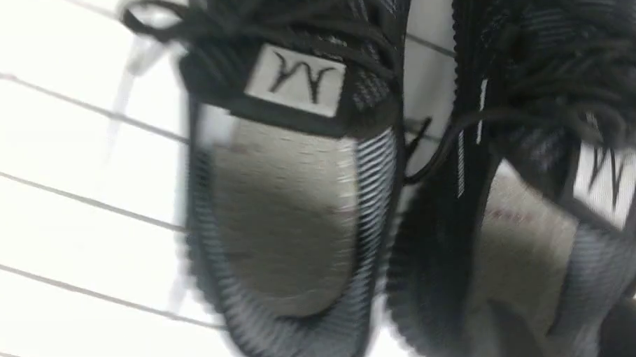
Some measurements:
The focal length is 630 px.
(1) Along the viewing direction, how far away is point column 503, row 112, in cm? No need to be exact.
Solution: Roughly 21 centimeters
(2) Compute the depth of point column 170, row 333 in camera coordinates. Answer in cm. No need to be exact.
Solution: Roughly 29 centimeters
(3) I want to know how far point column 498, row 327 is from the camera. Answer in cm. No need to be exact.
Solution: Roughly 10 centimeters
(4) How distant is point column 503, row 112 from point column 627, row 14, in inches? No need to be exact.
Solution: Roughly 2 inches
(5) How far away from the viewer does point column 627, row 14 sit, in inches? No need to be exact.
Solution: Roughly 8 inches
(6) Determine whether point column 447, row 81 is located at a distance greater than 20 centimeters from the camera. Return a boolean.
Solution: True
